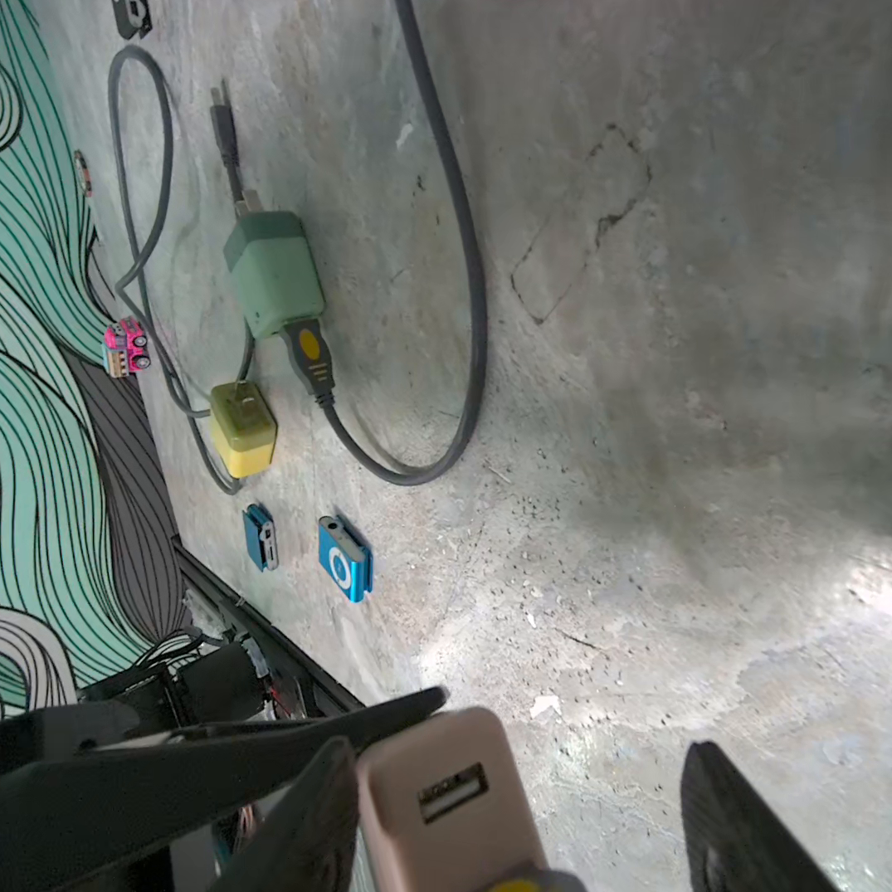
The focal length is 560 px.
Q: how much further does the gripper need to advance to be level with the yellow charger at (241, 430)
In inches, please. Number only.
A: 10
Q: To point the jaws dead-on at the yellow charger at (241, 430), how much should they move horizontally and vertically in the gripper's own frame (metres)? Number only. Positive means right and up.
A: (-0.17, -0.05)
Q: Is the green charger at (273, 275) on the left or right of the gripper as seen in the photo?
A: left
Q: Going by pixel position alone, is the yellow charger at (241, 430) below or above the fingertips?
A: Above.
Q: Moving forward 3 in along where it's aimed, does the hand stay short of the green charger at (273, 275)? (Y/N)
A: Y.
